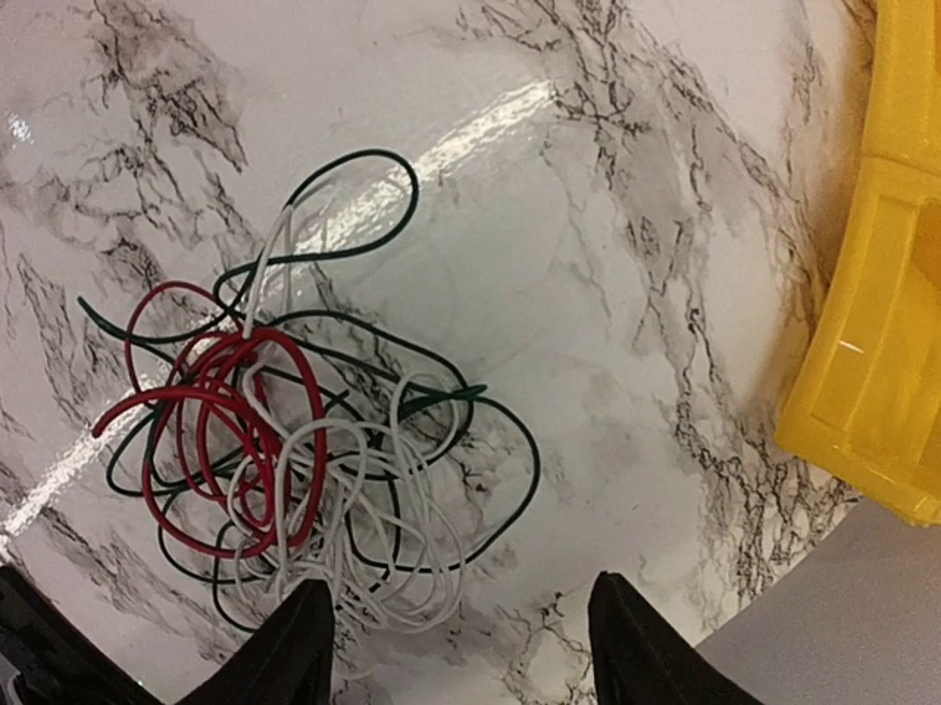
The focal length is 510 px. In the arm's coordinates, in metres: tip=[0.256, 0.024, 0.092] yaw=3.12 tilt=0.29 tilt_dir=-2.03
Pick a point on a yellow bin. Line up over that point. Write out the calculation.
Yellow bin: pixel (860, 414)
Spot straight below the gripper: (431, 453)
Error right in the picture ≈ 0.151 m
Error up in the picture ≈ 0.015 m
Picture right, in the arm's axes = (cos(yaw), sin(yaw)) = (cos(3.12), sin(3.12)) = (-1.000, 0.022)
Picture up, in the arm's axes = (-sin(yaw), cos(yaw)) = (-0.022, -1.000)
Move = error right * picture right + error up * picture up = 0.151 * (-1.000, 0.022) + 0.015 * (-0.022, -1.000) = (-0.151, -0.012) m
Target = tip + move = (0.256, 0.024) + (-0.151, -0.012) = (0.105, 0.012) m
Distance to move = sqrt((-0.151)^2 + (-0.012)^2) = 0.151 m
Lined up before moving (within 0.02 m)? 0.151 >= 0.02, so no
